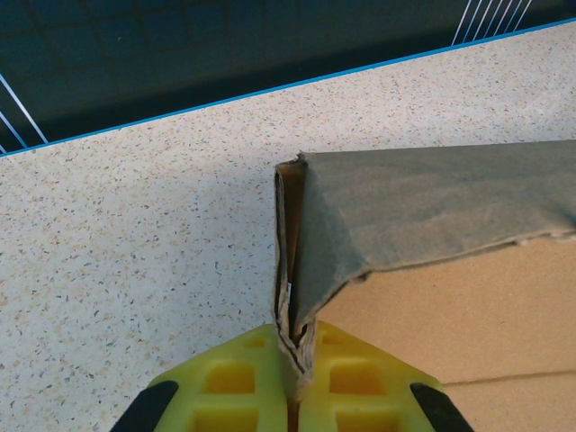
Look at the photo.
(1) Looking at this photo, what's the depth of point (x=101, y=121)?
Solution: 35.2 cm
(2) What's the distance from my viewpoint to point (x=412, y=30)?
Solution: 42.4 cm
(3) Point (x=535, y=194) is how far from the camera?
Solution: 8.0 cm
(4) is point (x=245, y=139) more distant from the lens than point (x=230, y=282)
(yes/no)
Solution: yes
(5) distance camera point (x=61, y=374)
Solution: 21.4 cm
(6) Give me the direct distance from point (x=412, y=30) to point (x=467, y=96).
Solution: 11.2 cm
